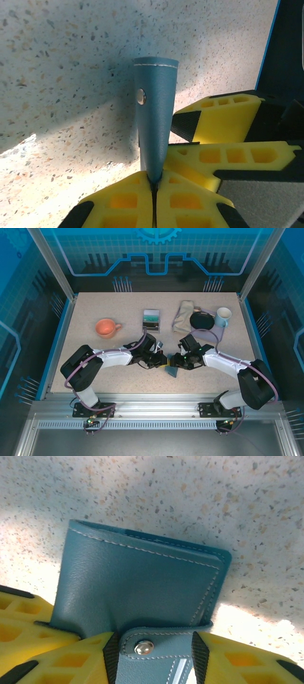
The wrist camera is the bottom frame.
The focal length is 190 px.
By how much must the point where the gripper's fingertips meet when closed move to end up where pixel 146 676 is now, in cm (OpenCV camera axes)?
(-0.5, 2.5, 1.2)

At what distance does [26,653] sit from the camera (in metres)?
0.070

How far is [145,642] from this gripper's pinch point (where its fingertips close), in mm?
5

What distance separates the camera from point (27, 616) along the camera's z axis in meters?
0.087

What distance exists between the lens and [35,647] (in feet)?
0.240

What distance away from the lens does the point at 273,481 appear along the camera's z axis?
0.086 m

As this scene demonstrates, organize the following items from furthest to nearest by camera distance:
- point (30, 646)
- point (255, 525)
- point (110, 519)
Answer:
1. point (110, 519)
2. point (255, 525)
3. point (30, 646)

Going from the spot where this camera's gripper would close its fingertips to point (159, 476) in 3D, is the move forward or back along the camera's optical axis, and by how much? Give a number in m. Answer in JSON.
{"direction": "forward", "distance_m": 0.017}

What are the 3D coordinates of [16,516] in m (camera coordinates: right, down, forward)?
(-0.143, -0.059, 0.193)

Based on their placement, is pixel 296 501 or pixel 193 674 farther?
pixel 193 674

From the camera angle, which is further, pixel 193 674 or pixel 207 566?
pixel 193 674

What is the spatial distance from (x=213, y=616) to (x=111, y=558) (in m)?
0.077

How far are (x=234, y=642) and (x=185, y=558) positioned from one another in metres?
0.040

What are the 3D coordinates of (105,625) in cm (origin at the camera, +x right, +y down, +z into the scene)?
(-2.3, 2.6, 9.0)

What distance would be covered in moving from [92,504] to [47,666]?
0.115 meters

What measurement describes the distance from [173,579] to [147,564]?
0.014 m

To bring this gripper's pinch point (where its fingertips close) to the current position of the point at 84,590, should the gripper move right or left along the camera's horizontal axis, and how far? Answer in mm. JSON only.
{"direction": "left", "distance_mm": 32}

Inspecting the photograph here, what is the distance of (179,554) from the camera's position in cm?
8.1

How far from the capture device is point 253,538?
0.315ft

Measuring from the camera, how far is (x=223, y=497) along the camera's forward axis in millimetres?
97

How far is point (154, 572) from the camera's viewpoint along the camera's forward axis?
0.268 feet

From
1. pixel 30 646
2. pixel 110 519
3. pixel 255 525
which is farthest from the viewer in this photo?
pixel 110 519

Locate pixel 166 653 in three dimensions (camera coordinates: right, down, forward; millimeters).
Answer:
(7, 43, 98)

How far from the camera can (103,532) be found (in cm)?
7.5

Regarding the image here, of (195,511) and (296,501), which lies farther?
(195,511)

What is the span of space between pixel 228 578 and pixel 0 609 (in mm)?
117

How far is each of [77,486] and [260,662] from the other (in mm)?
157
